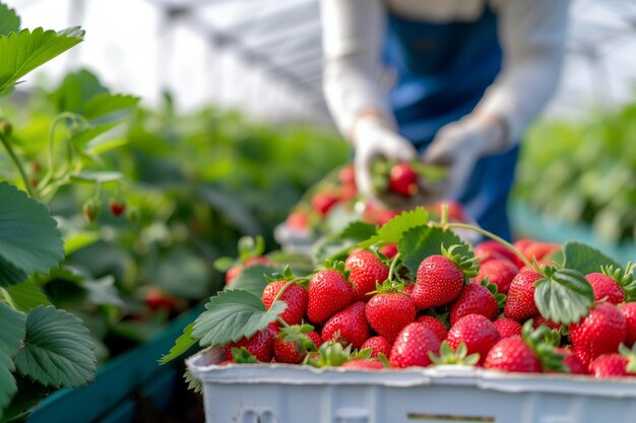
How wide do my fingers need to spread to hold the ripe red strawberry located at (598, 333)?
~3.2 cm
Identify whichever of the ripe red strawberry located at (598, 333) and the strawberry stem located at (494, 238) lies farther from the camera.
The strawberry stem
